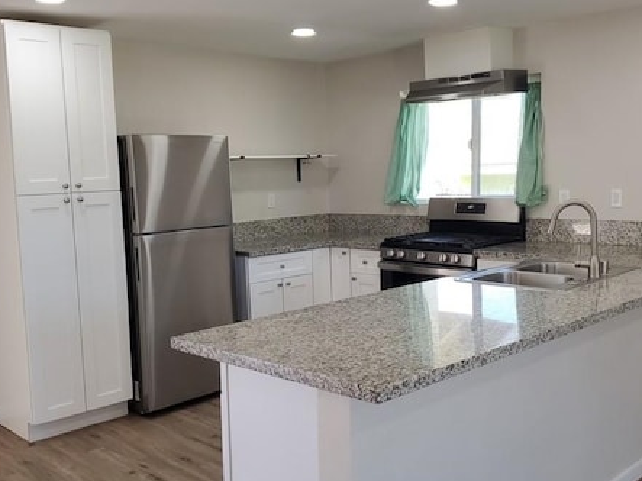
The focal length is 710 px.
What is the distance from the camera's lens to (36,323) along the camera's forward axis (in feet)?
11.7

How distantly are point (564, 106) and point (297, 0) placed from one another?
178cm

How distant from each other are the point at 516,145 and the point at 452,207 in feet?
1.90

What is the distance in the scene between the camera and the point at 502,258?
3.94 m

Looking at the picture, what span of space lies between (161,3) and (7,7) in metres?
0.73

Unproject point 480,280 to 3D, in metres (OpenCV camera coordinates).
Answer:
(0.69, 0.17, 3.11)

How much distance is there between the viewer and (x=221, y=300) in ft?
14.0

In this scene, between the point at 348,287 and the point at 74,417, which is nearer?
the point at 74,417

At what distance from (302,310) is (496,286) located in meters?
0.86

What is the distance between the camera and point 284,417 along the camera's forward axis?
193 centimetres

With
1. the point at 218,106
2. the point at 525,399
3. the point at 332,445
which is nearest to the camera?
the point at 332,445

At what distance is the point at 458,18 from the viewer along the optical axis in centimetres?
400

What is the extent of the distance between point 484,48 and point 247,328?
107 inches

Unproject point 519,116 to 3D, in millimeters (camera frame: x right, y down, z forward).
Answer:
(1247, -778, 4500)

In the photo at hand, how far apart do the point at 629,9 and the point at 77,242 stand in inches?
127

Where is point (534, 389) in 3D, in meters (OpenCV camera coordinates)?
(0.71, 0.49, 2.37)

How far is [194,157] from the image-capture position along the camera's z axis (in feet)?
13.3

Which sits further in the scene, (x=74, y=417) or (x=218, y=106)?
(x=218, y=106)

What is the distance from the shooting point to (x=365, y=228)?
5.43 meters

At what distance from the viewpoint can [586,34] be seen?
13.5 feet

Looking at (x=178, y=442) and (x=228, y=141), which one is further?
(x=228, y=141)

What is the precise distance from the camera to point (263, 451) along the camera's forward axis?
6.63 feet

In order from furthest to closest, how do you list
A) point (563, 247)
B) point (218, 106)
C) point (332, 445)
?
point (218, 106) → point (563, 247) → point (332, 445)
